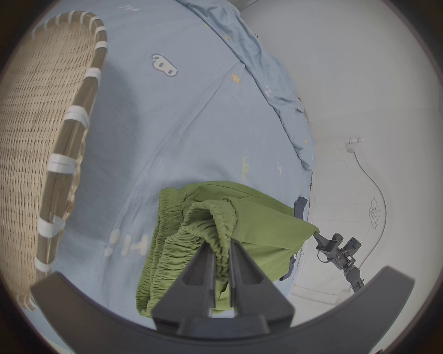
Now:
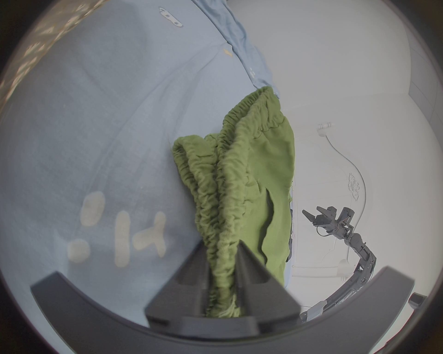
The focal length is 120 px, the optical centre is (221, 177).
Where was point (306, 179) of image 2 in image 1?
[326, 198]
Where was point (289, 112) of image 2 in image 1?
[319, 122]
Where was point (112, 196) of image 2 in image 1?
[123, 229]
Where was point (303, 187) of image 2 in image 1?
[322, 206]
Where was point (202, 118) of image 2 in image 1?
[181, 174]
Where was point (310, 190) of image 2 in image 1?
[328, 210]
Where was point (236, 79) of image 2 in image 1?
[238, 109]
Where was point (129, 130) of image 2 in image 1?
[129, 198]
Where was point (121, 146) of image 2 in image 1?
[126, 207]
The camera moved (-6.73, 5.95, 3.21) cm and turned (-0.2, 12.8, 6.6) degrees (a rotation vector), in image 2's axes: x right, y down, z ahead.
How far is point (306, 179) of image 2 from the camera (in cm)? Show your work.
In image 1: (326, 198)
Lens distortion: too large to triangulate
Depth by eye ≈ 91.4 cm
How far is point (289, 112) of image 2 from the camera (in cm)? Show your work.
In image 1: (319, 122)
Lens distortion: too large to triangulate
Depth by eye ≈ 137.0 cm
